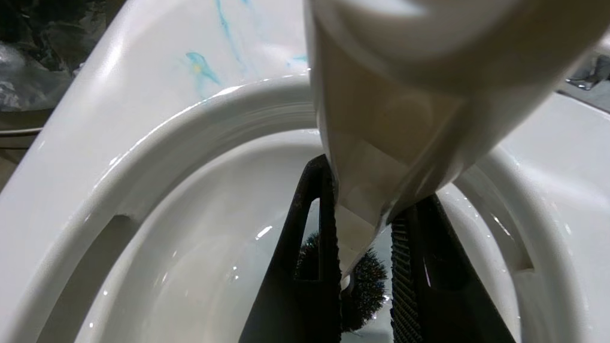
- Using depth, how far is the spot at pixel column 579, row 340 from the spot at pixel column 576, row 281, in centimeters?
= 3
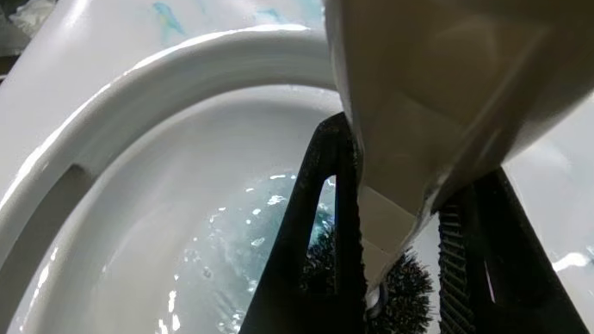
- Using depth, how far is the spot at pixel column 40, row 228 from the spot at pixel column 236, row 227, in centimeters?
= 16
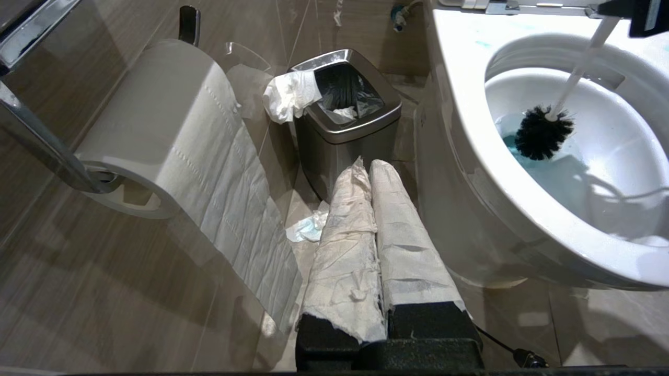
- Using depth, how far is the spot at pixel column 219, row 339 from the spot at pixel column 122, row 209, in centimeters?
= 37
